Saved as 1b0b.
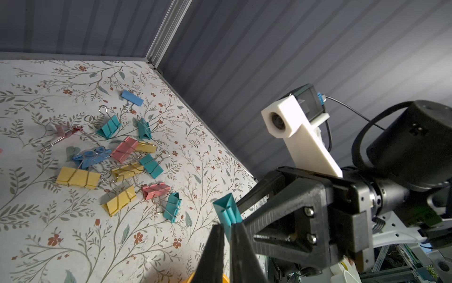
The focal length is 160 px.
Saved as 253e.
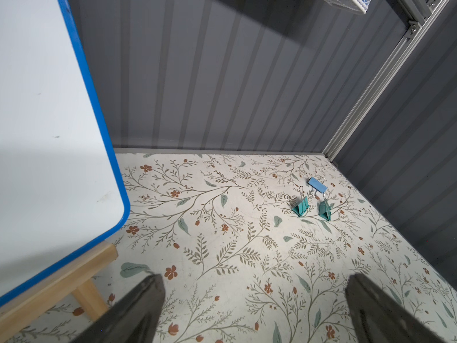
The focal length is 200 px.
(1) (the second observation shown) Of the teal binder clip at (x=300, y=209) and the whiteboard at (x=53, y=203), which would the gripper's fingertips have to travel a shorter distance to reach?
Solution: The whiteboard.
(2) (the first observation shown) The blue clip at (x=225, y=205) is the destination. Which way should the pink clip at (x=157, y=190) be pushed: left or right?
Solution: Right.
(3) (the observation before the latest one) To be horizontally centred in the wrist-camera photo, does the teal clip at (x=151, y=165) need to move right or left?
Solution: Right.
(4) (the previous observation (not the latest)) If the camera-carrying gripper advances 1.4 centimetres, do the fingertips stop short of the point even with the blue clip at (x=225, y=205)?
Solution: Yes.
